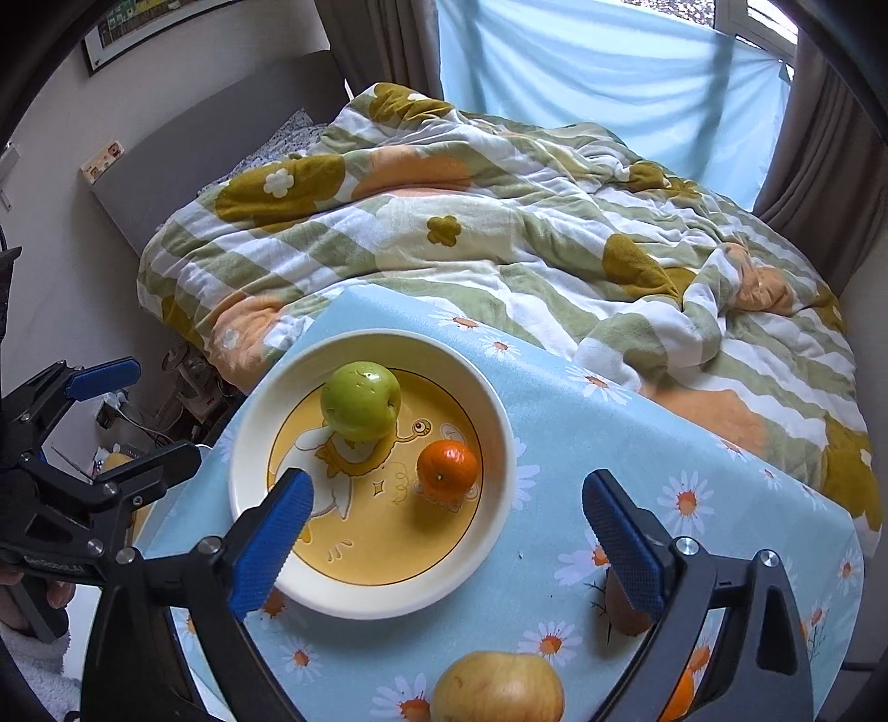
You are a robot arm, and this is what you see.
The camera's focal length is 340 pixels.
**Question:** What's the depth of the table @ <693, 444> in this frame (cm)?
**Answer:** Maybe 21.7cm.

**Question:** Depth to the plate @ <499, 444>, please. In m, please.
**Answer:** The depth is 0.205m.

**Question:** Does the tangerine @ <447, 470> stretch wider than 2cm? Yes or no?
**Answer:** yes

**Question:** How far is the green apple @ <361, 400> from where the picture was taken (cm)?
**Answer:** That's 20.6cm.

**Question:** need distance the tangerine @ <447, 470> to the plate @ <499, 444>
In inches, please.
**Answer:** Straight line: 1.4in.

